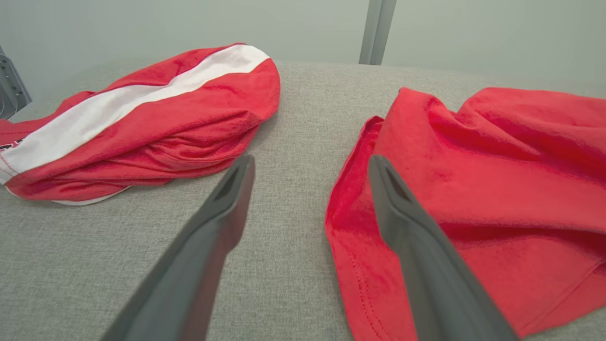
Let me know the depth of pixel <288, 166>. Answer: 25 cm
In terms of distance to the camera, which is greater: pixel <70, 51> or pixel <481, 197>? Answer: pixel <70, 51>
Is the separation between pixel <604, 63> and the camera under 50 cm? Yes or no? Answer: no
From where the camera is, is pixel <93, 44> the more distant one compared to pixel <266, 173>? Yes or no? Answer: yes
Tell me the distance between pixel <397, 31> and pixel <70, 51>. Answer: 87 cm
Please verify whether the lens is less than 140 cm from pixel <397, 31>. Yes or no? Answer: yes
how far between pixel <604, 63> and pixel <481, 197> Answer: 105 cm
